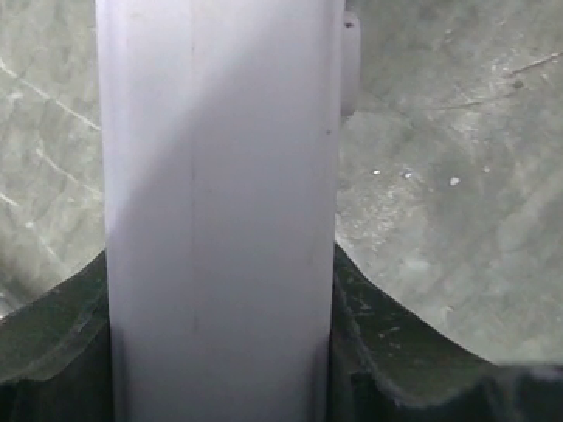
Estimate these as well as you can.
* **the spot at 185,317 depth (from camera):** 8.7 centimeters
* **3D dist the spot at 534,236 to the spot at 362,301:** 15.0 centimeters
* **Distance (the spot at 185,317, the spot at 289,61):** 3.5 centimeters
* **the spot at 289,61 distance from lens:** 7.7 centimeters
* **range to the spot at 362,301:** 10.1 centimeters
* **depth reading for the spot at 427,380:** 7.0 centimeters
